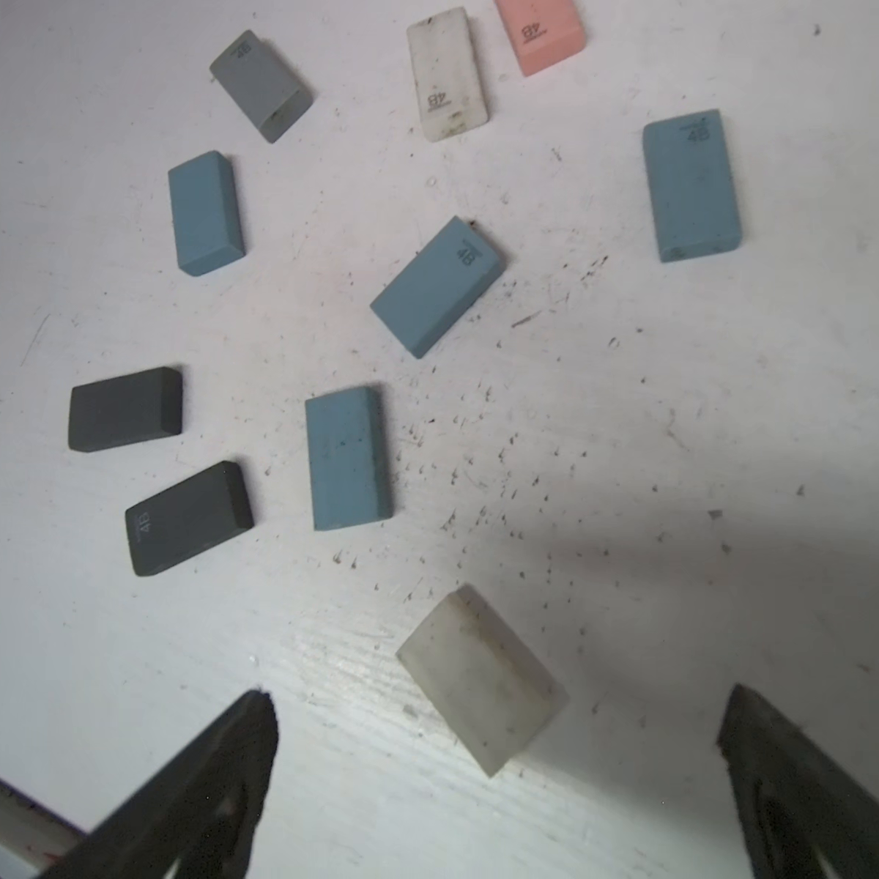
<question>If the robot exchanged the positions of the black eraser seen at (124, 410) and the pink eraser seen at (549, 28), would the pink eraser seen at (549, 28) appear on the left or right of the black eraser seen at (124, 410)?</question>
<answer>left</answer>
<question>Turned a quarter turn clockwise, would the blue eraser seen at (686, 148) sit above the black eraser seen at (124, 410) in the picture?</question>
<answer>no</answer>
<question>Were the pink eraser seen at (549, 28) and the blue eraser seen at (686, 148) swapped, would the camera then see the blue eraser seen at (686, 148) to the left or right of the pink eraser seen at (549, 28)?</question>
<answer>left</answer>
